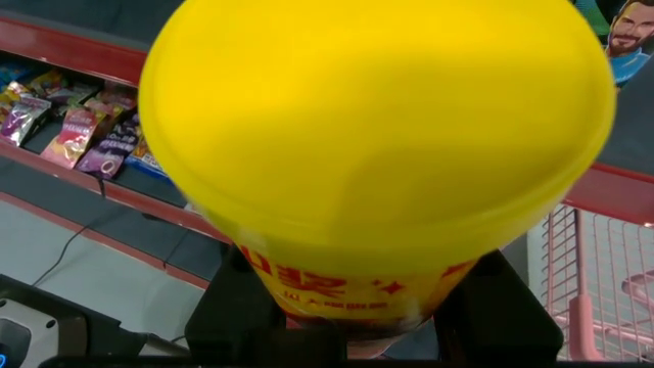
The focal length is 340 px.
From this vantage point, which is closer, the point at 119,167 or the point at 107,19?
the point at 107,19

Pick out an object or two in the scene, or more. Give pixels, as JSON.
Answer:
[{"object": "pink wire cart", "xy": [603, 276]}]

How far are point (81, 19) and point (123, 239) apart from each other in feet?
3.087

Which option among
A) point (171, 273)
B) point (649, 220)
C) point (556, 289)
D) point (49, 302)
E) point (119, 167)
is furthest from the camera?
point (171, 273)

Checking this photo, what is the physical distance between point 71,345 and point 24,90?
3.153 ft

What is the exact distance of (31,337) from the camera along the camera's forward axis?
317 mm

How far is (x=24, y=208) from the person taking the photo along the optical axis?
129.6cm

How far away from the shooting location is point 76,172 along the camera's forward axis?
798mm

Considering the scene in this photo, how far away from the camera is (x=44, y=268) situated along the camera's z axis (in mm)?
1209

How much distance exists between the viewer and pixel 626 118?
26.4cm

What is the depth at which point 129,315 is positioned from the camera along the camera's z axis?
112.3 cm

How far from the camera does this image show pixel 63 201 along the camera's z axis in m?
1.244

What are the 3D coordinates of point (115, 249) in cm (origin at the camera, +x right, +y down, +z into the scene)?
(-73.4, 22.6, 119.2)

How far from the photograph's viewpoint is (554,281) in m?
0.483

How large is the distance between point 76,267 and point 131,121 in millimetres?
690

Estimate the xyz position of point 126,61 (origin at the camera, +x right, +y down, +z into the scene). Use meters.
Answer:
(-0.211, -0.134, 0.359)

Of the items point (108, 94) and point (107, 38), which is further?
point (108, 94)

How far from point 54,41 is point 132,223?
92.1 cm
